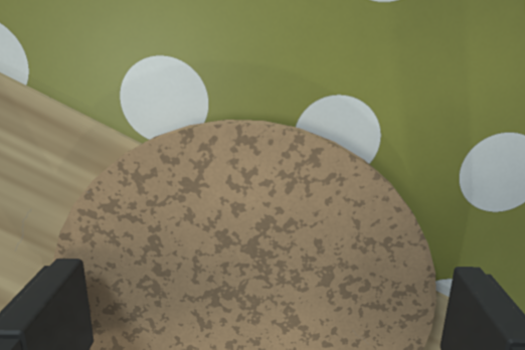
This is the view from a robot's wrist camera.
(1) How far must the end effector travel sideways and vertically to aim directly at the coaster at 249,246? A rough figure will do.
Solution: 5 mm to the left and 15 mm up
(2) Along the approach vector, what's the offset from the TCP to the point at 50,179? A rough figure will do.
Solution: 8 mm
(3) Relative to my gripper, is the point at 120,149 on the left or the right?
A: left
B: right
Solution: A: left
